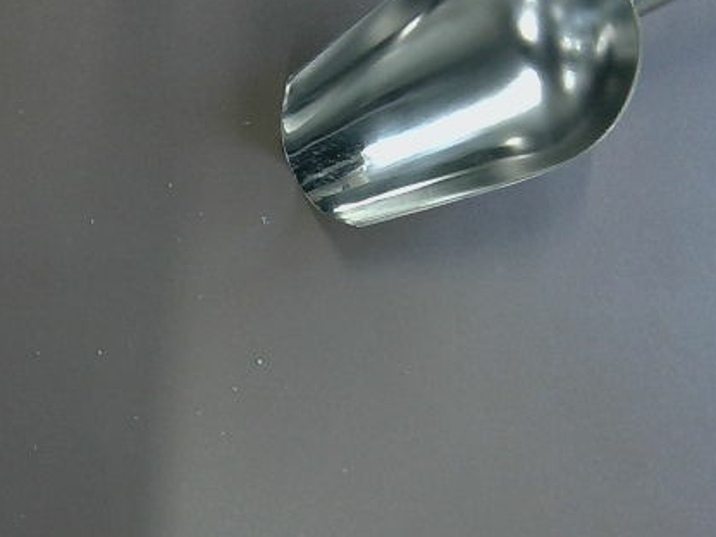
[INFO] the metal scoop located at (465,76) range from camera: 13 inches
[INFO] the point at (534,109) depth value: 13 inches
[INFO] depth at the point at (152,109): 14 inches
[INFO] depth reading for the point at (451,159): 13 inches
